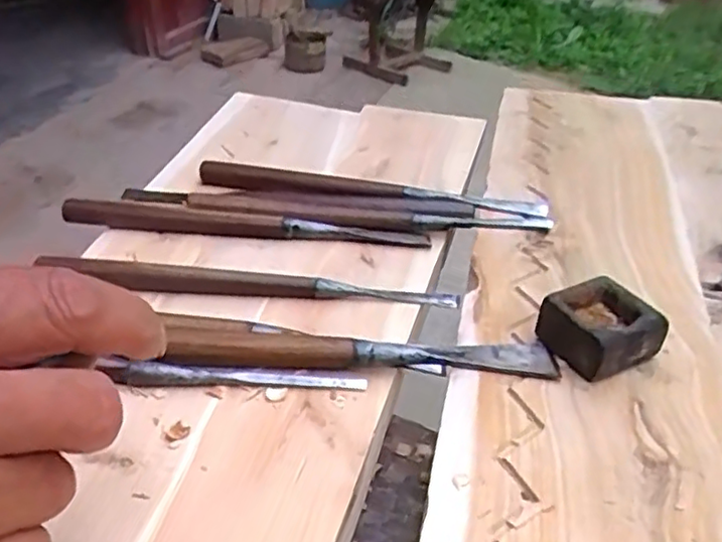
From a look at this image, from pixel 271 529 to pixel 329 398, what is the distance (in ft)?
0.265

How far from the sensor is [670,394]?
0.343 meters

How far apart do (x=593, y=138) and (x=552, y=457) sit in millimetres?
377

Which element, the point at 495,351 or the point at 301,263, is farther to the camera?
the point at 301,263

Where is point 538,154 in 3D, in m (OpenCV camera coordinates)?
(0.149, -0.098, 0.567)

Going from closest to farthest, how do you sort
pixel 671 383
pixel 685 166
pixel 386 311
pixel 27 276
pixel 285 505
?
1. pixel 27 276
2. pixel 285 505
3. pixel 671 383
4. pixel 386 311
5. pixel 685 166

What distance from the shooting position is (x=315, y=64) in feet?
8.293

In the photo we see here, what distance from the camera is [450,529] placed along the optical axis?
27.8 centimetres

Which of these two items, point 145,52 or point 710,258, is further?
point 145,52

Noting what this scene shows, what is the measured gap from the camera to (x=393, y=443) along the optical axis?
1.308 feet

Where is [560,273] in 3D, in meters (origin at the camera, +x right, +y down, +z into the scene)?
(0.128, 0.002, 0.435)

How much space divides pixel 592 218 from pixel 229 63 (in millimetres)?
2401

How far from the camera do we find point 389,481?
378 millimetres

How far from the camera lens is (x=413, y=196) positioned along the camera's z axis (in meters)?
0.490

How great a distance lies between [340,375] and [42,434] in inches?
7.96

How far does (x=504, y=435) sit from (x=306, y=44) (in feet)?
7.895

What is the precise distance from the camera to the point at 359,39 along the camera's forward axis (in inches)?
111.27

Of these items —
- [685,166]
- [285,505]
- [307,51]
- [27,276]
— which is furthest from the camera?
[307,51]

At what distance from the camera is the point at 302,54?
2.549 meters

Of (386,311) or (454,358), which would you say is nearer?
(454,358)

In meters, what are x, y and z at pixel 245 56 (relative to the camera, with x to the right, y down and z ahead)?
(-0.455, -0.839, 2.595)

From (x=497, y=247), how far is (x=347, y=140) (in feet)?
0.886

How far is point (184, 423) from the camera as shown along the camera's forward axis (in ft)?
1.052
